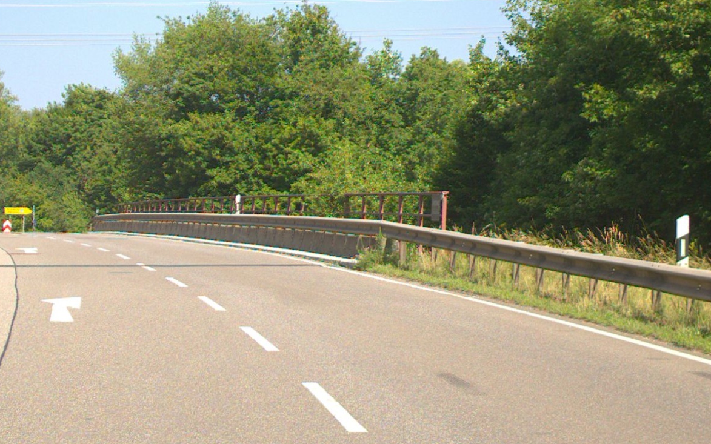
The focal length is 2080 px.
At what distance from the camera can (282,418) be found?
13.3 meters

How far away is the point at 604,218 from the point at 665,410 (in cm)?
2416

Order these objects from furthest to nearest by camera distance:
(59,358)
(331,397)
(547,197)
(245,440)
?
(547,197)
(59,358)
(331,397)
(245,440)

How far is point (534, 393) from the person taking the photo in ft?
49.3

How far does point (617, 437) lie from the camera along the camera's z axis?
12.3 metres

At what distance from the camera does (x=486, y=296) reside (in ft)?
89.2

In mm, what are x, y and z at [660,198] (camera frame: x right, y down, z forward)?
(5251, -407, 36003)

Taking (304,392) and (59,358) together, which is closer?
(304,392)

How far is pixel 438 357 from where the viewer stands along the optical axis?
17.6m

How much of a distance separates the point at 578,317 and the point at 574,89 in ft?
54.8

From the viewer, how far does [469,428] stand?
12.7 metres

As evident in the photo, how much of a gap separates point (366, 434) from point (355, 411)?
124cm

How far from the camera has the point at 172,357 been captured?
17272 millimetres

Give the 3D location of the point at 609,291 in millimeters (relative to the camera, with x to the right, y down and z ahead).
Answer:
(3142, 848, 25879)

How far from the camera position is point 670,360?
57.9ft

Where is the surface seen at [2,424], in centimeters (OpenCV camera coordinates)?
(-214, 122, 1255)

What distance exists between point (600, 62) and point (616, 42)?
1.76ft

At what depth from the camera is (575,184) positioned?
38024 millimetres

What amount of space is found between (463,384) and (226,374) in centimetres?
184

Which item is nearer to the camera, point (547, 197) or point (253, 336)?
point (253, 336)

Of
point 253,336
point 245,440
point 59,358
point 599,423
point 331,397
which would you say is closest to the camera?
point 245,440

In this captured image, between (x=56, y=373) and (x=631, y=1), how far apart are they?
863 inches

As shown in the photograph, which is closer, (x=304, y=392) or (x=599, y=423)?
(x=599, y=423)
